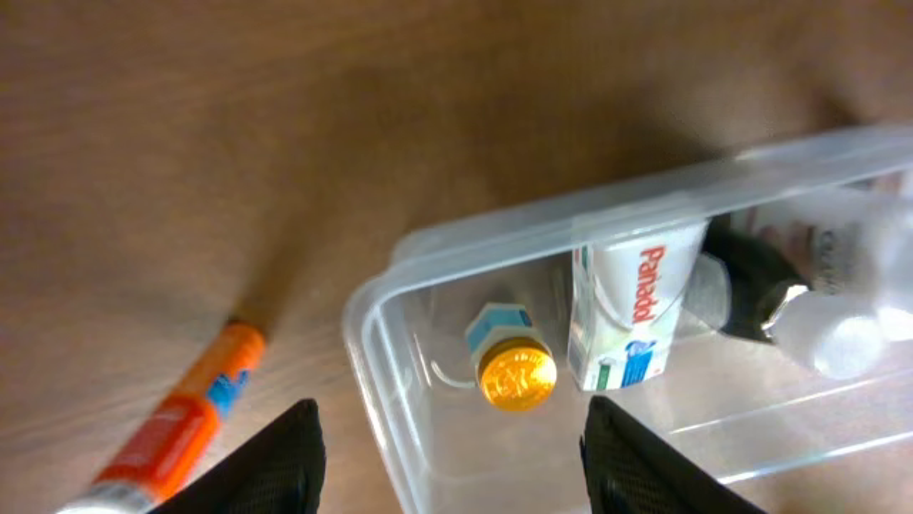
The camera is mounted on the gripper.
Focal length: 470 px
Input: Quick one: tapping the gold lid to move it farther from the white cap located at (x=825, y=330). right or left side, as seen in the image?
Output: right
Input: If someone who confuses left with right were asked to point at the object on the left here, which would they point at, the gold lid or the white cap located at (x=825, y=330)?
Output: the white cap
Input: Would a gripper nudging the container located at (x=759, y=419) straight to the image's vertical midline push it left or right?
Output: left
